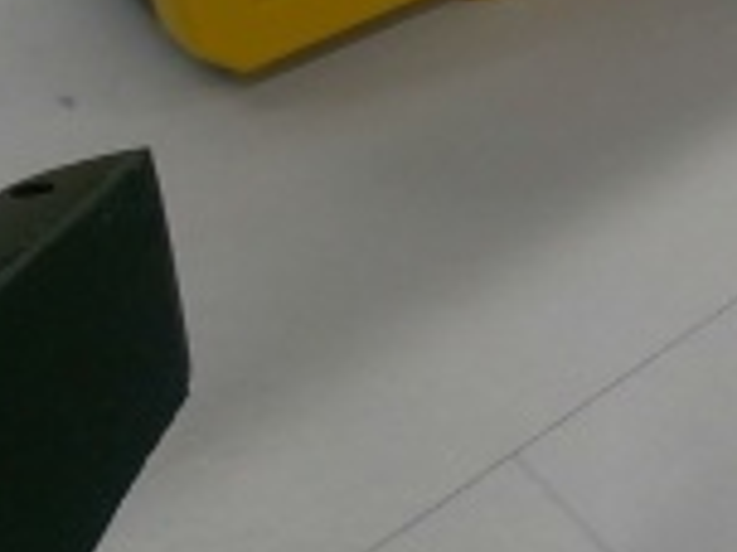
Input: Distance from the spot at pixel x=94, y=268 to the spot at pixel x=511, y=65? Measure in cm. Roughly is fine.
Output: Approx. 19 cm
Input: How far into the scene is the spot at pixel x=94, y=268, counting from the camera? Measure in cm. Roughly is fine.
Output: Approx. 9 cm
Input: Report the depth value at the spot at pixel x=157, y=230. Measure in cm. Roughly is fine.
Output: Approx. 10 cm
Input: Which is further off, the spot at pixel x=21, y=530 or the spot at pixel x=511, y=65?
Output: The spot at pixel x=511, y=65
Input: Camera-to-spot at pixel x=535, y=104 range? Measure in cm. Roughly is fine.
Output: Approx. 25 cm
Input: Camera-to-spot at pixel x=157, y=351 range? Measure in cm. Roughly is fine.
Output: Approx. 10 cm
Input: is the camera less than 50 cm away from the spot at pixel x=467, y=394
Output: Yes
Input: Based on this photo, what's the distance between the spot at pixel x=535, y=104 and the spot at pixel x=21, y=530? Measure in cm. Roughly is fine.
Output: Approx. 19 cm
